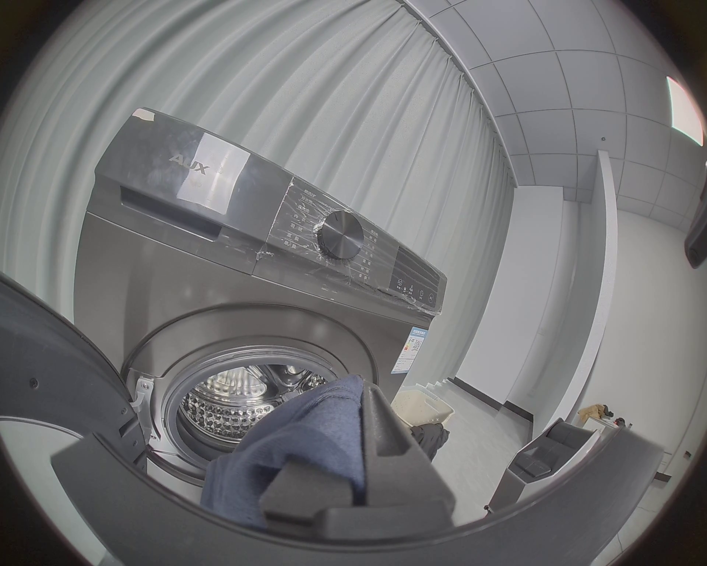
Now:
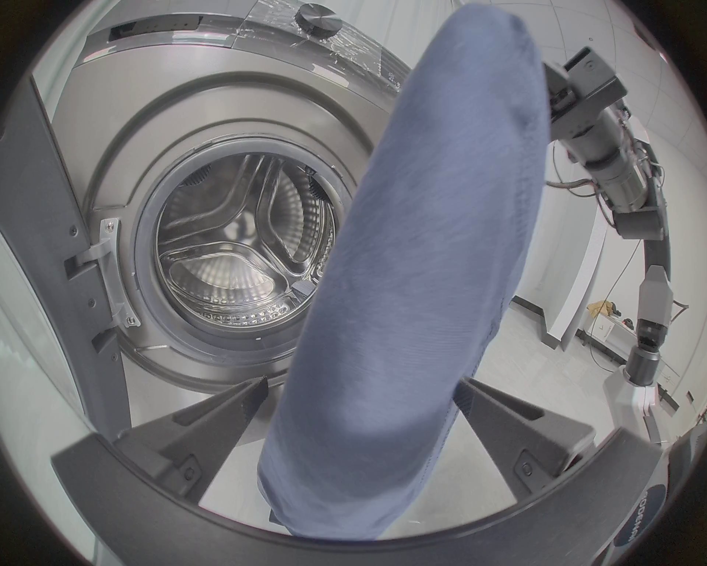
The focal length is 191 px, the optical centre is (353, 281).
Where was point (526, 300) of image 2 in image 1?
[517, 406]
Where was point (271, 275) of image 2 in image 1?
[264, 382]
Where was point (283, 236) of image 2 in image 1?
hidden
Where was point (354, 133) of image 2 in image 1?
[353, 338]
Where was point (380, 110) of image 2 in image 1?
[381, 315]
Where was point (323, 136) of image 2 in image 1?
[326, 344]
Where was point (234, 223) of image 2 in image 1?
hidden
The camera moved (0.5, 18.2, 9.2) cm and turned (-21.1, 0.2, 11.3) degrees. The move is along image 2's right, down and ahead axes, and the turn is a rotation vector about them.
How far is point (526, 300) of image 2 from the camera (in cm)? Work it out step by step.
Same point in image 1: (517, 406)
Lens distortion: too large to triangulate
Depth ≈ 189.9 cm
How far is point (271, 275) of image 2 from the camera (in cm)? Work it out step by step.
Same point in image 1: (264, 382)
Lens distortion: too large to triangulate
Depth ≈ 55.1 cm
